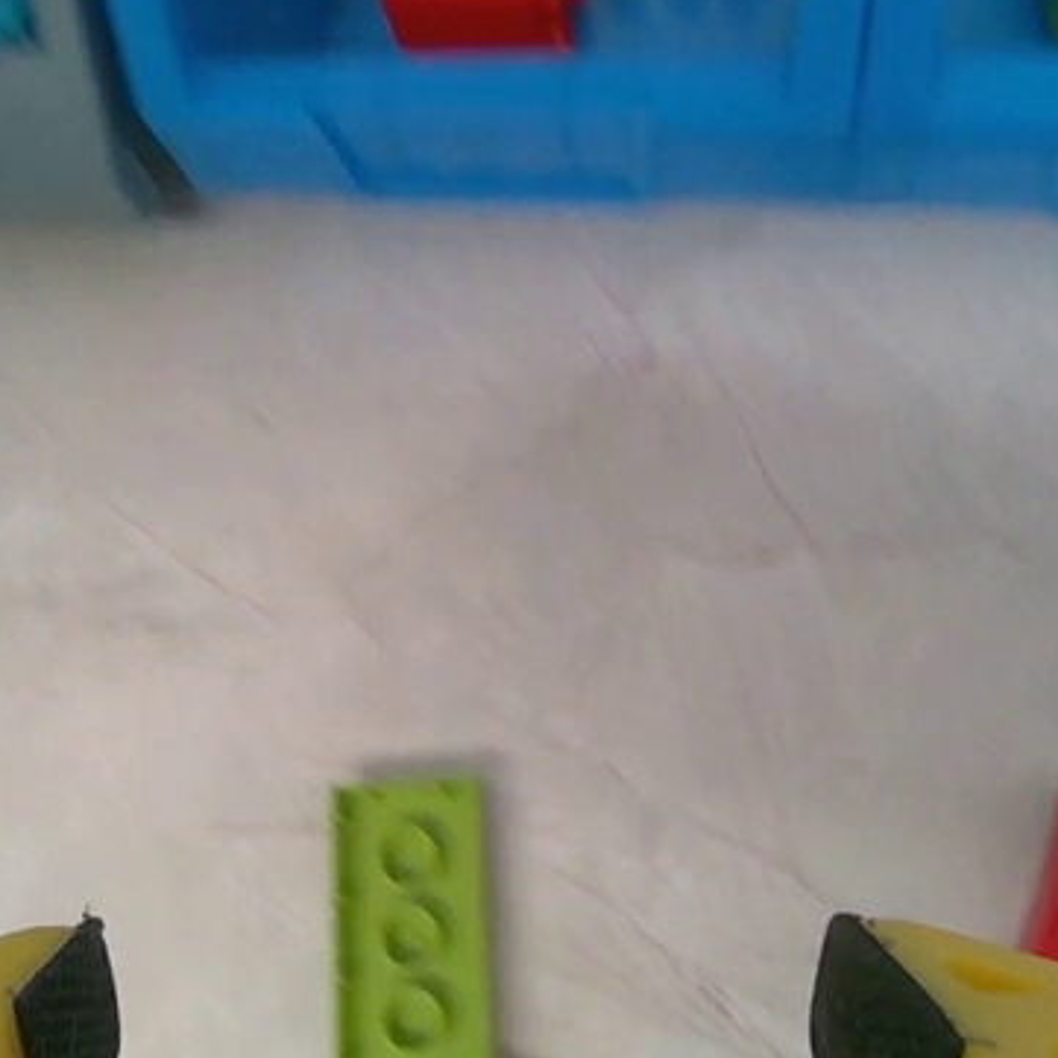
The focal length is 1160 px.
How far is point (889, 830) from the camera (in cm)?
22.9
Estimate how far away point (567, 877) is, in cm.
24.2
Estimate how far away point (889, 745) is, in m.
0.23
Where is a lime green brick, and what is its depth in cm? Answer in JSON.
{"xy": [408, 839], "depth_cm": 24.2}
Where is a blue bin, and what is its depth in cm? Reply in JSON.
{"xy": [707, 83], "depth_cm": 22.3}
